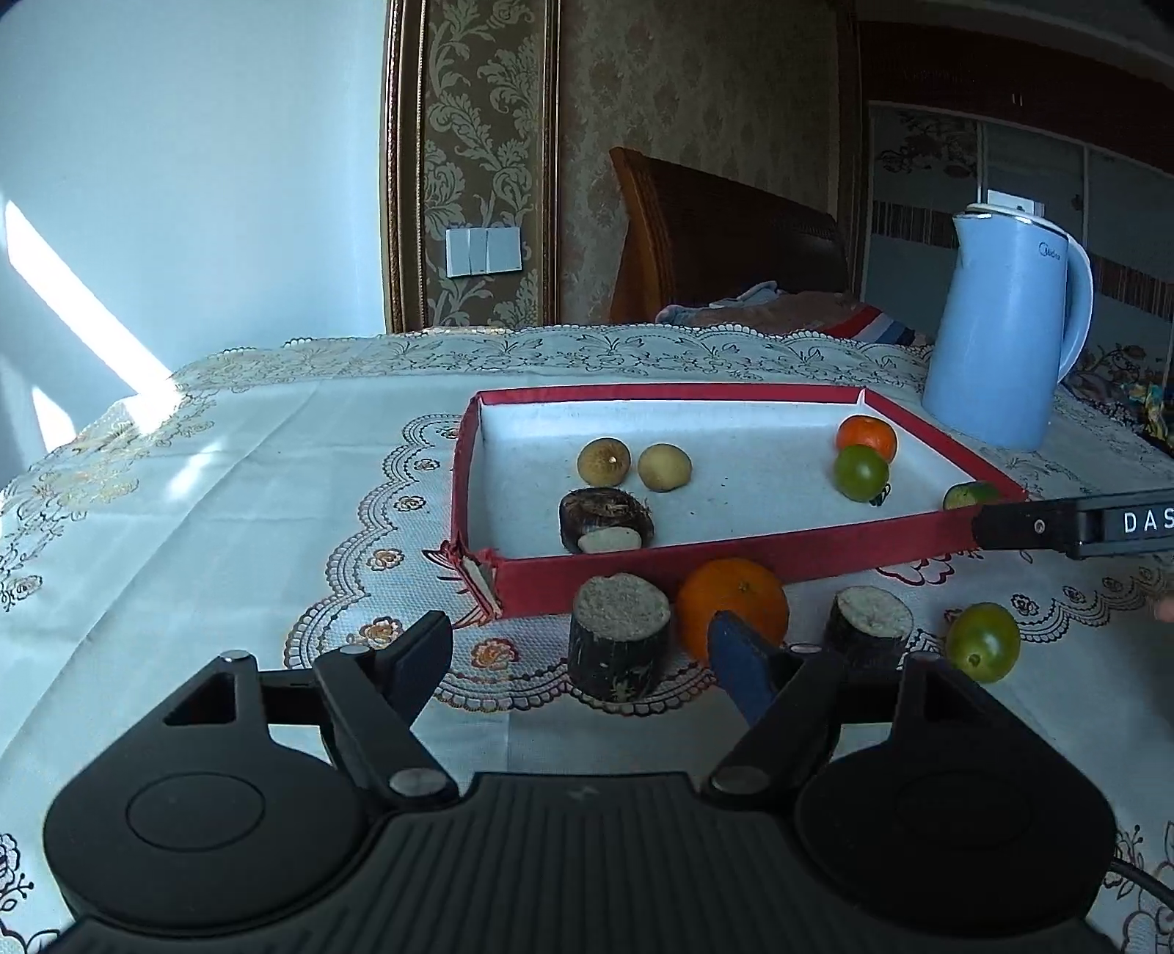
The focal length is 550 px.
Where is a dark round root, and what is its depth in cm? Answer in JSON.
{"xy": [606, 519], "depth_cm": 23.6}
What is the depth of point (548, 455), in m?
0.347
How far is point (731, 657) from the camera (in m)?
0.117
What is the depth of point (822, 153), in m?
2.142
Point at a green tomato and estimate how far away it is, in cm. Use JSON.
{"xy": [861, 472], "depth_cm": 28.8}
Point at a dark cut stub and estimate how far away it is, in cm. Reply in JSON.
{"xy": [621, 639], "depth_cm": 16.4}
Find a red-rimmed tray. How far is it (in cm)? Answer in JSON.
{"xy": [685, 564], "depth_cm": 20.4}
